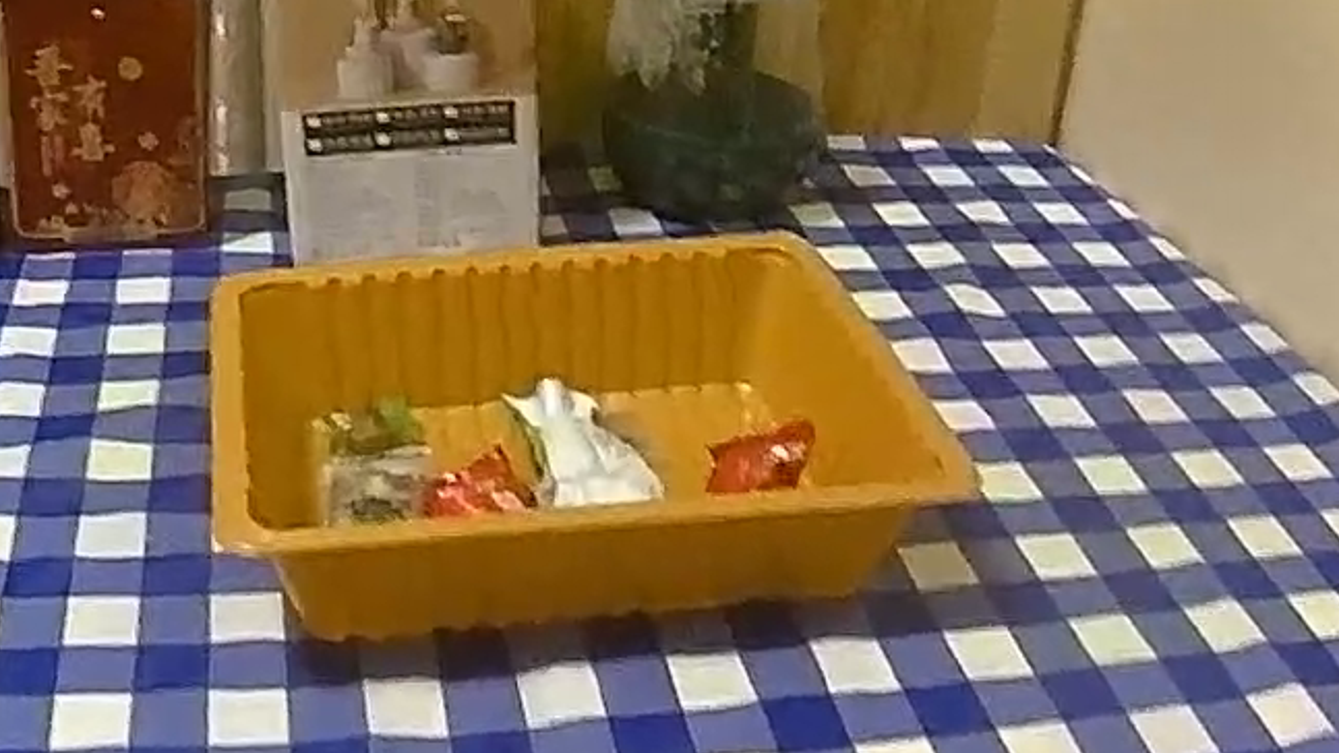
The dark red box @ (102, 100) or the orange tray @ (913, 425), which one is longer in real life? The orange tray
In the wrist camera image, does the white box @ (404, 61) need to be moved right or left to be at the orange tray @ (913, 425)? Right
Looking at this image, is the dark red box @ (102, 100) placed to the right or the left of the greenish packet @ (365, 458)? Left
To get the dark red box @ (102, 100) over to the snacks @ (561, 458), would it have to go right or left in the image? Right
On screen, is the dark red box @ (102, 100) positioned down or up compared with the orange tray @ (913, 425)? Up
